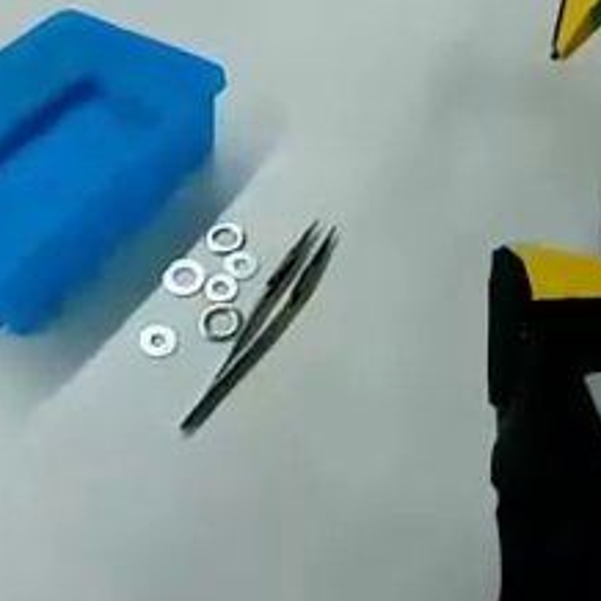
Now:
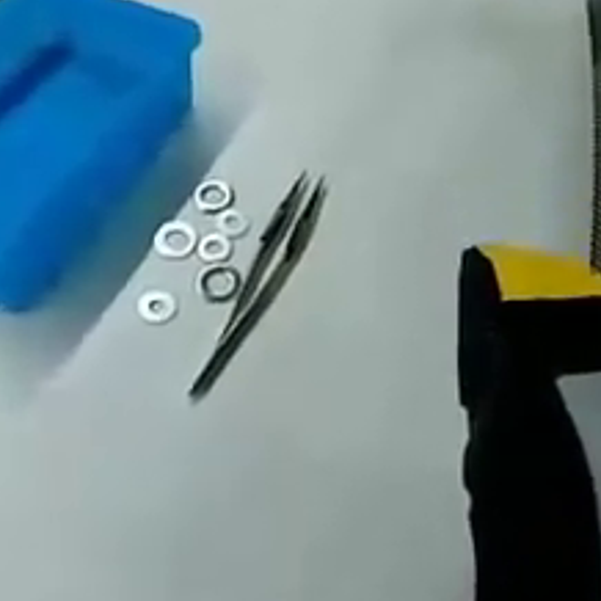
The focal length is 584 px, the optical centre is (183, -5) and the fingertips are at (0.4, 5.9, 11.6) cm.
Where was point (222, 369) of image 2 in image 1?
[216, 405]
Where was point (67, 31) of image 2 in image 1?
[96, 67]
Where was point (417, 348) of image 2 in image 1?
[430, 388]
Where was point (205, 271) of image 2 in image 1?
[209, 310]
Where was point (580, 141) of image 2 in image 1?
[598, 205]
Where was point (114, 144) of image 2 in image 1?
[131, 180]
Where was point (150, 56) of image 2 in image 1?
[174, 97]
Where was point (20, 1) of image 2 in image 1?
[53, 34]
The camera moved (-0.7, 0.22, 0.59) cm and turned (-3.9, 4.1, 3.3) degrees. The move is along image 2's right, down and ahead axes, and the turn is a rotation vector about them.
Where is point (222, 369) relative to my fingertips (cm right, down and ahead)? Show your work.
In image 1: (216, 405)
Lens distortion: too large to triangulate
Depth by eye ~ 19.5 cm
Right of the camera ~ 1.5 cm
Down from the camera ~ 14.7 cm
Offset = (right, down, depth) - fingertips = (1.5, 14.7, 19.5) - (0.4, 5.9, 11.6) = (1.1, 8.8, 7.9) cm
Is that point where the fingertips would close? no
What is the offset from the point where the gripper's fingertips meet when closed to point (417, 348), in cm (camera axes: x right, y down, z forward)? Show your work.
In image 1: (430, 388)
Lens distortion: too large to triangulate
Depth by eye ~ 19.1 cm
Right of the camera ~ 9.5 cm
Down from the camera ~ 14.3 cm
Offset = (right, down, depth) - fingertips = (9.5, 14.3, 19.1) - (0.4, 5.9, 11.6) = (9.1, 8.4, 7.5) cm
Is that point where the fingertips would close? no
